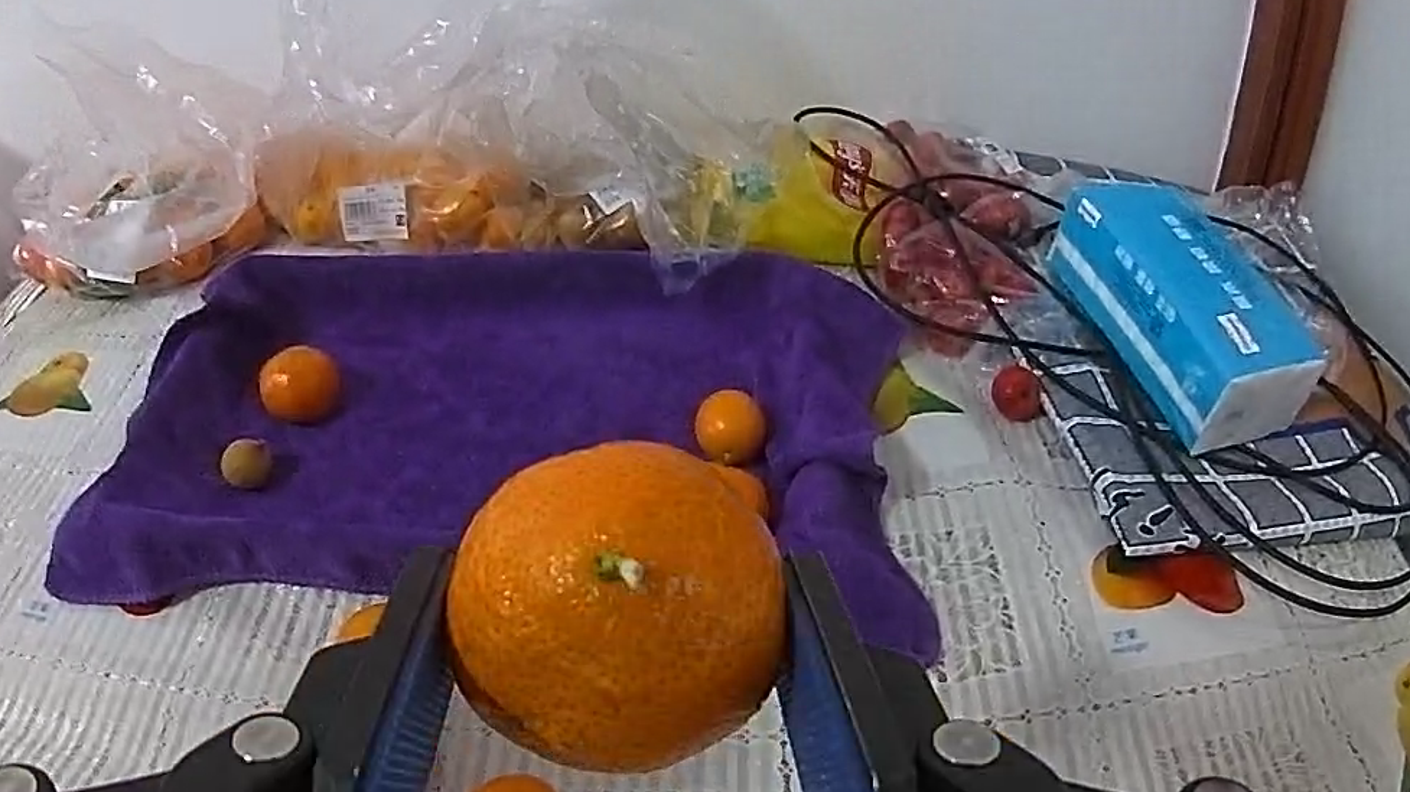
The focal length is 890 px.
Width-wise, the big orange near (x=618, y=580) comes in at four centimetres.
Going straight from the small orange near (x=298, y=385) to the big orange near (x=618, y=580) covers thirty-seven centimetres.
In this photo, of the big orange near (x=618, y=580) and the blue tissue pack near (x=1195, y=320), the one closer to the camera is the big orange.
